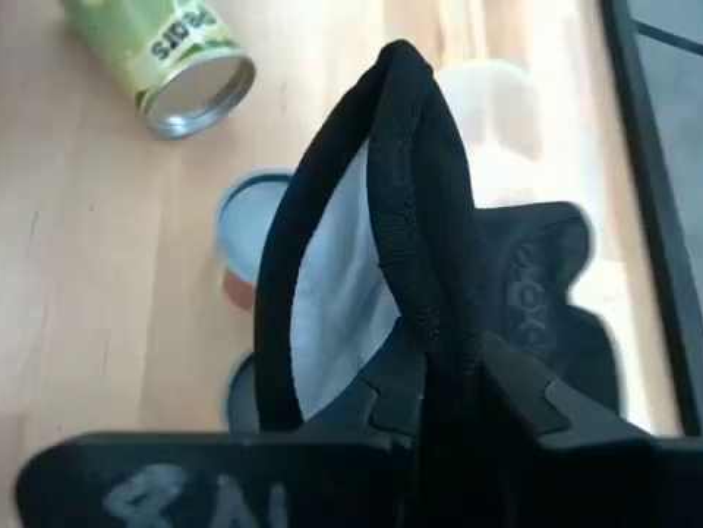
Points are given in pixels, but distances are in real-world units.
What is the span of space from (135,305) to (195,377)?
1.91 inches

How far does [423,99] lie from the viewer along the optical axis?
0.104 meters

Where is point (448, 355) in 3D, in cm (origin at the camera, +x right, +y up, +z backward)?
(1.7, -1.6, -8.3)

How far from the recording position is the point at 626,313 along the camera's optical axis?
0.370 meters

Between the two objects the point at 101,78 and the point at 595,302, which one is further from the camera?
the point at 595,302

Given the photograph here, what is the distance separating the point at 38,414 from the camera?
23.0cm

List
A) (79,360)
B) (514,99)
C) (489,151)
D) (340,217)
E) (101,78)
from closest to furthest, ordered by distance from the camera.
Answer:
(340,217) < (79,360) < (101,78) < (489,151) < (514,99)

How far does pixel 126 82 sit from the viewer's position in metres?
0.251

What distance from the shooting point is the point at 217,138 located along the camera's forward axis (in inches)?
11.66

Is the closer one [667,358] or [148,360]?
[148,360]

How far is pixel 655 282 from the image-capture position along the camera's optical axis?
15.36 inches

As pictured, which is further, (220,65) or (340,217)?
(220,65)

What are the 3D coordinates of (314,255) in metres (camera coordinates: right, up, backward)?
(-0.009, 0.002, -0.117)

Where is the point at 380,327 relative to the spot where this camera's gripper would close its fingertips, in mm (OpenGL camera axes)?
(-12, 3, -9)

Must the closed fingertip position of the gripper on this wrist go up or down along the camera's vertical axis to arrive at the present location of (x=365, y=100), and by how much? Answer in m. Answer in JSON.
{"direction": "up", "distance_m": 0.057}

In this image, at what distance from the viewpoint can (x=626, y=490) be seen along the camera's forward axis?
0.129ft

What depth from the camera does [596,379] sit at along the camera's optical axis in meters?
0.293

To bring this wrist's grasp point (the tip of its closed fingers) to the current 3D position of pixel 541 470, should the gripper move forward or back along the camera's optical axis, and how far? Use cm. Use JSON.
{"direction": "back", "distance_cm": 5.2}

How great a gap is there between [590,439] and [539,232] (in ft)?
0.830

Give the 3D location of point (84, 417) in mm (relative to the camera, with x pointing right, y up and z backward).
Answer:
(-126, -73, -235)

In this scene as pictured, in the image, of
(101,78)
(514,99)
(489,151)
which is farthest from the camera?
(514,99)

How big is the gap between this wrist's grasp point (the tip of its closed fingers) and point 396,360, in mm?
30

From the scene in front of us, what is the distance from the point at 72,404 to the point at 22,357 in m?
0.032

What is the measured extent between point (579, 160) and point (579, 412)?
0.396m

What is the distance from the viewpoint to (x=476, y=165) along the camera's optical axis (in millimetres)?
344

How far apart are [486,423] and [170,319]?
0.218m

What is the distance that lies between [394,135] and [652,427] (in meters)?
0.369
